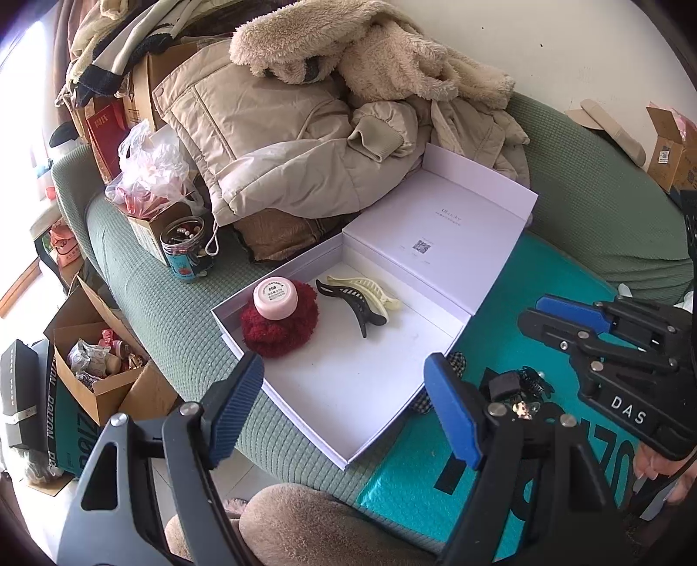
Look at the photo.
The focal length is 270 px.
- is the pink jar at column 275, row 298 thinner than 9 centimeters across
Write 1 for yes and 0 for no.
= 1
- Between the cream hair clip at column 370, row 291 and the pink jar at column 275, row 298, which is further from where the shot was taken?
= cream hair clip
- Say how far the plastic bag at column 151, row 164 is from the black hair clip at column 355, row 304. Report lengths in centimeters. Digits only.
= 39.2
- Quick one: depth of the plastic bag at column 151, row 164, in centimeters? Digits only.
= 31.8
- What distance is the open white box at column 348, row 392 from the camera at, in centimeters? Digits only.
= 28.5
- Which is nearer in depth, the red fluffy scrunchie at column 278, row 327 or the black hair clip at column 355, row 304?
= red fluffy scrunchie
